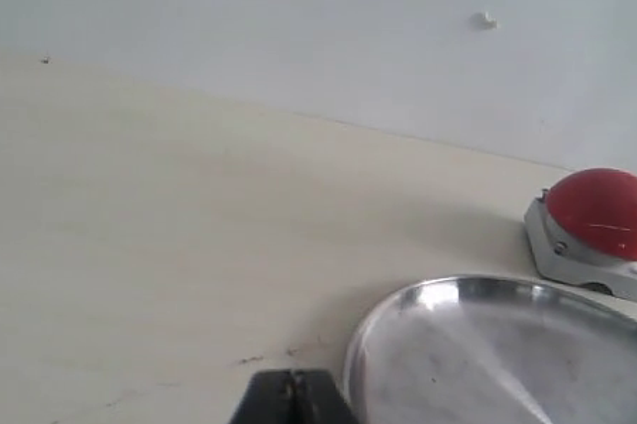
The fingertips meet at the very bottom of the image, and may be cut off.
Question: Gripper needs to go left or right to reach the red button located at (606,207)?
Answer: The red button located at (606,207)? right.

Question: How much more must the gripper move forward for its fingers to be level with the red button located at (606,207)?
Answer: I'd say 374 millimetres.

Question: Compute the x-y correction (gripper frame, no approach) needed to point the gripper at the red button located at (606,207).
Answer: It's 225 millimetres to the right and 84 millimetres down.

